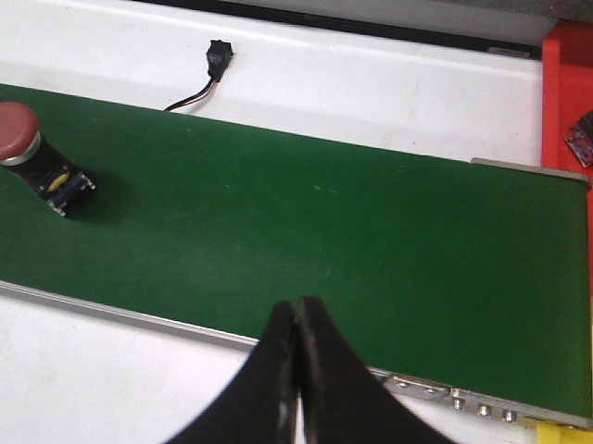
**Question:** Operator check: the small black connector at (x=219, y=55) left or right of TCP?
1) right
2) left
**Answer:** 2) left

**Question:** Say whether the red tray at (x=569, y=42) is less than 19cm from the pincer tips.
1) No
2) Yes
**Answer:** 1) No

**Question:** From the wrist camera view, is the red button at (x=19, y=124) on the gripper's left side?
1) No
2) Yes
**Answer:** 2) Yes

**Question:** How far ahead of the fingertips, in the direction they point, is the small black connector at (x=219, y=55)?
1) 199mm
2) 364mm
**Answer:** 2) 364mm

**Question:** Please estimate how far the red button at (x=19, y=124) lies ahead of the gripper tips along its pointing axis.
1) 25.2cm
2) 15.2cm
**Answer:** 2) 15.2cm

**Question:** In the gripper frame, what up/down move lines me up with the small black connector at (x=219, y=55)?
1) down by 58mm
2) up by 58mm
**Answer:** 2) up by 58mm

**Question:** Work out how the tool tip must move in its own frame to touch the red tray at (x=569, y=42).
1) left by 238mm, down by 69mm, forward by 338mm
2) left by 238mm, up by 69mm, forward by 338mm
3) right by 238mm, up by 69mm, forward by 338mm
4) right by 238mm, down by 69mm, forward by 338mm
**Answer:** 3) right by 238mm, up by 69mm, forward by 338mm

